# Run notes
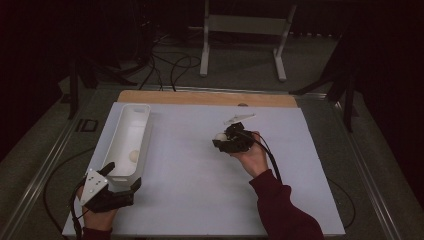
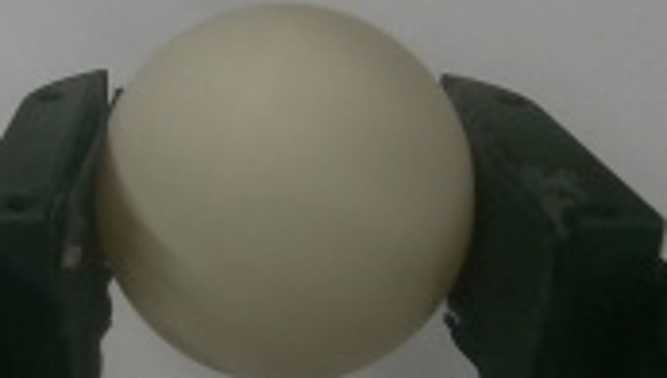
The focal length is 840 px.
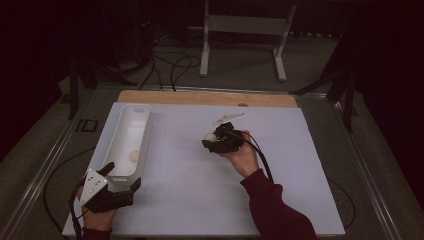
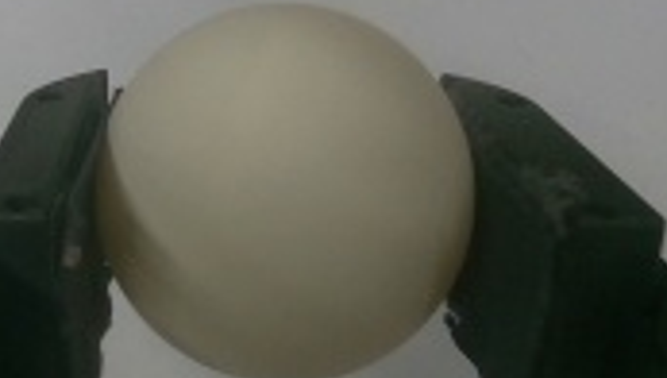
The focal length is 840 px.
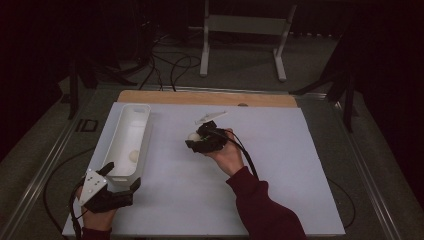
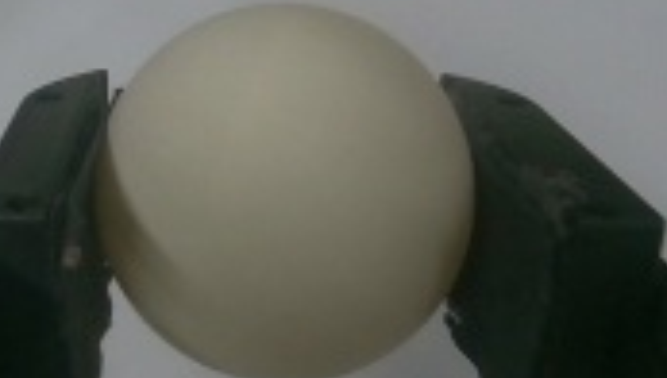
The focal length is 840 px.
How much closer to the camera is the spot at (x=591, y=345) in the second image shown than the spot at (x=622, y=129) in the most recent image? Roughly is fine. 16 cm.
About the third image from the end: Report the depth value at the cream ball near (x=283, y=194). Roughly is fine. 8 cm.
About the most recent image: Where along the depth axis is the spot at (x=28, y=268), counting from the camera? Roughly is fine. 7 cm.
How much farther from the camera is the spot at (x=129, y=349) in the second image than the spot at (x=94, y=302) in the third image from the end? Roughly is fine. 11 cm.
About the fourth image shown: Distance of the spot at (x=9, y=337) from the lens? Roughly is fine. 7 cm.
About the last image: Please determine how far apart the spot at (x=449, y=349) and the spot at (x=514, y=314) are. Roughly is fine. 13 cm.
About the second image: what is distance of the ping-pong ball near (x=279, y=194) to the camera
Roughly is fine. 8 cm.
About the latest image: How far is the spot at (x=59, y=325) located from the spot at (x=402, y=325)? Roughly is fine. 3 cm.
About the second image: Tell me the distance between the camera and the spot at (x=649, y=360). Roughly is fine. 8 cm.
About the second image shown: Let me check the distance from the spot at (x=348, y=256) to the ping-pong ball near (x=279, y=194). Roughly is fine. 1 cm.
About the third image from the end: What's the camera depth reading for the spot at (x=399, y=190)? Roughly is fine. 9 cm.
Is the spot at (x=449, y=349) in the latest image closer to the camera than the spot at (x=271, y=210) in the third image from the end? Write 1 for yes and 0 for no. 0
